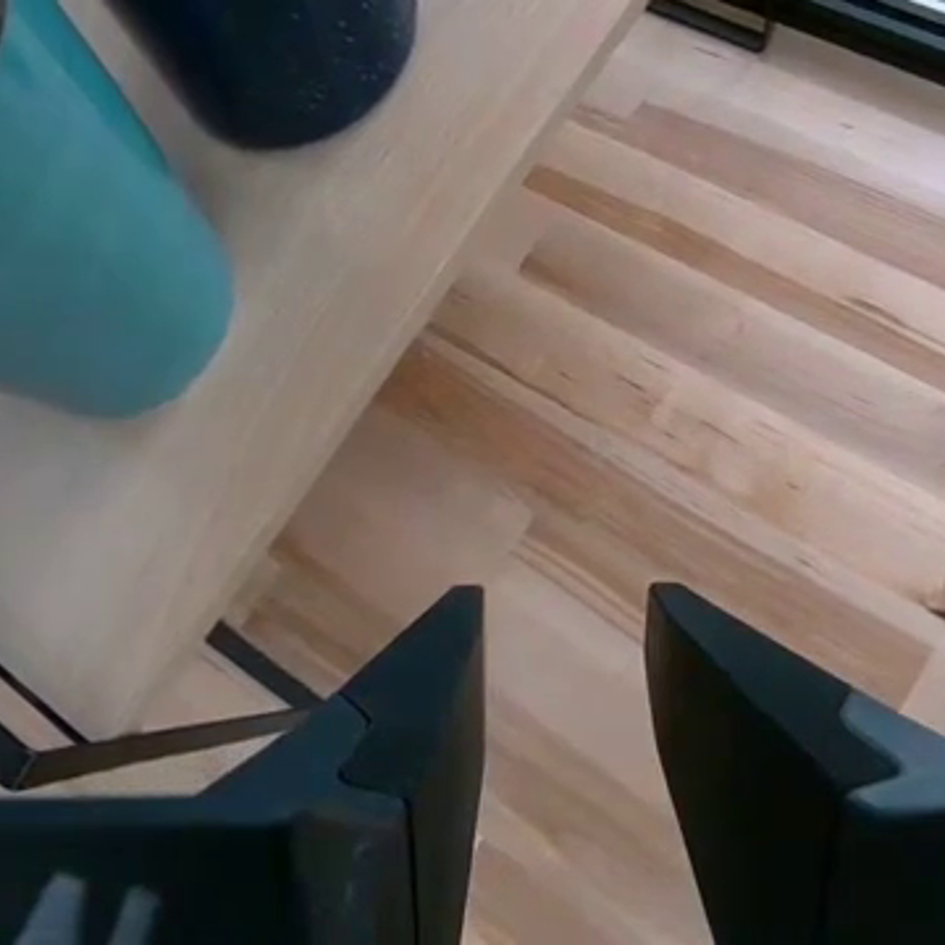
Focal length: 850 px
Which way should you move, and how far in each direction, so you point directly at the black speckled mug located at (282,66)? Report lengths in meters. -> left: 0.072, up: 0.080
Determine the displacement, expressed in the gripper frame, that brings the fingertips to the teal mug located at (19,258). Report lengths in meters. -> left: 0.117, up: 0.035, forward: 0.097
Along the gripper's forward direction, how far do the fingertips have left to the black speckled mug located at (282,66)? Report lengths in meters. Just the number. -> 0.173
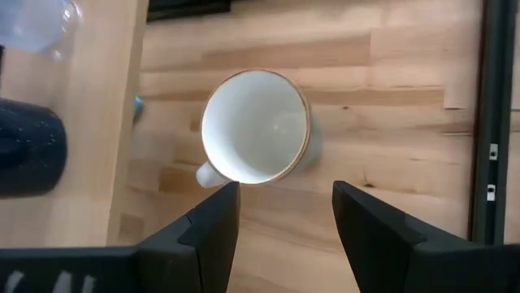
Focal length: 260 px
Along the gripper's forward direction, how far do the fingertips have left to the black speckled mug located at (33,138)? Report lengths in meters. Just the number. -> 0.101
